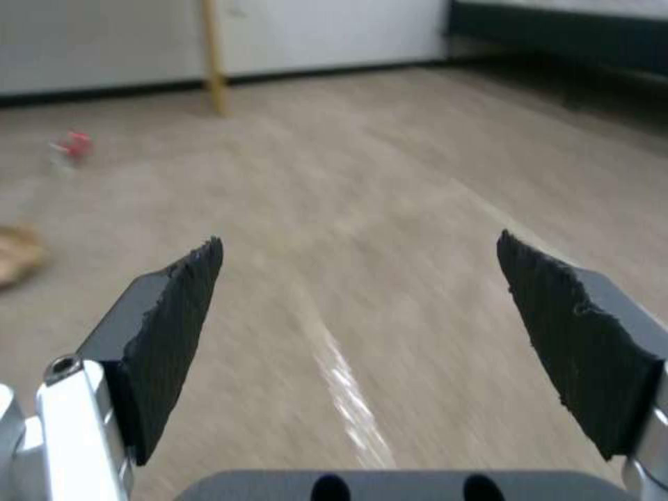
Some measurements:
Input: the depth at the surface at (x=337, y=95) (metres)? Digits only.
Output: 1.81
Input: dist the surface at (x=142, y=46) to the surface at (x=401, y=53) (metres)? Digits only.
Output: 1.55
Input: So how much further back is the surface at (x=401, y=53) than the surface at (x=154, y=139), then (metres)? Digits only.
Output: 0.98
Input: Okay, how far behind the surface at (x=142, y=46) does the surface at (x=454, y=64) sit (metres)? Digits only.
Output: 0.80
